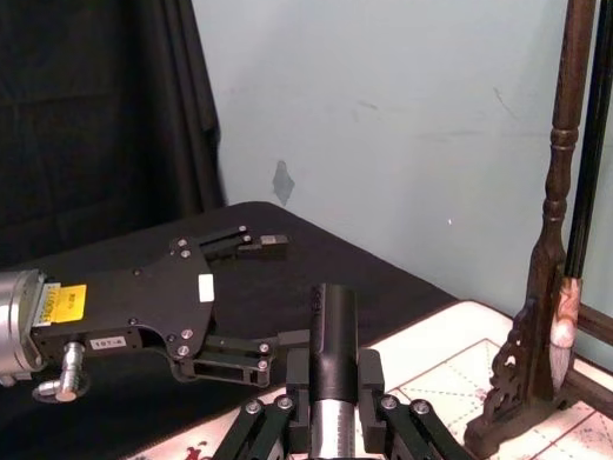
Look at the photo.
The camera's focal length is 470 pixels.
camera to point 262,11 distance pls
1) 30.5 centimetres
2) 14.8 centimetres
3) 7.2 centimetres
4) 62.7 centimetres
4) 62.7 centimetres

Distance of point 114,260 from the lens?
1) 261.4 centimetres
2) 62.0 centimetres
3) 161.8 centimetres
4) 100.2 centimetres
2) 62.0 centimetres

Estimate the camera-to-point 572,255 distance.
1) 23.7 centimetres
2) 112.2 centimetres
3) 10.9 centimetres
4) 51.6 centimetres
1) 23.7 centimetres

